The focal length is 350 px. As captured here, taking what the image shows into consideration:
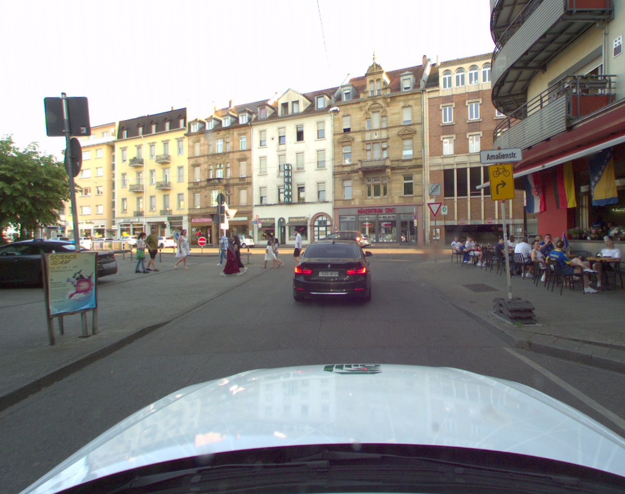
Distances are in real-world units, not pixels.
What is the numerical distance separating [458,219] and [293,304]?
31441 millimetres

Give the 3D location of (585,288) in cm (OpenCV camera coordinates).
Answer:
(642, 96, 757)

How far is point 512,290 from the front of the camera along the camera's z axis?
846cm

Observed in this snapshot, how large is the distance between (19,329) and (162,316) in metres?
2.06

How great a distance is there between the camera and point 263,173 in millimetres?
45646

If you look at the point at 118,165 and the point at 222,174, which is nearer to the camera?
the point at 222,174

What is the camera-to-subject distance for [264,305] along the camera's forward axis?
26.2 ft

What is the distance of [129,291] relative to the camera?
10705 millimetres

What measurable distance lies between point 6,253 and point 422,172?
110 ft

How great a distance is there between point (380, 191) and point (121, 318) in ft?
132

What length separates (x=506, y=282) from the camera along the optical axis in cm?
953

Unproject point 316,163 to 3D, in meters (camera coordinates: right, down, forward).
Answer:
(0.67, -10.01, 42.10)

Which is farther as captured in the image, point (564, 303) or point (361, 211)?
point (361, 211)

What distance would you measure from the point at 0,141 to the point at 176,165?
46.5 m

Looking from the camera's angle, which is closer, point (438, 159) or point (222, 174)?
point (438, 159)

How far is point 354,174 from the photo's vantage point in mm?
39813

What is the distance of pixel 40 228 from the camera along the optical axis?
24644 mm

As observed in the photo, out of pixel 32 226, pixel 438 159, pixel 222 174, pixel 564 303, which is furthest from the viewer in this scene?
pixel 222 174

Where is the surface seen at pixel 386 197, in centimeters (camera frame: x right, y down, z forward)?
(854, -551, 3808)

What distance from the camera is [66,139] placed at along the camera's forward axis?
5606 millimetres

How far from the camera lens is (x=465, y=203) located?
34311 mm

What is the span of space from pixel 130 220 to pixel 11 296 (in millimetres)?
52392

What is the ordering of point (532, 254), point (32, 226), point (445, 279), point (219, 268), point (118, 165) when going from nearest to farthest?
point (532, 254) < point (445, 279) < point (219, 268) < point (32, 226) < point (118, 165)
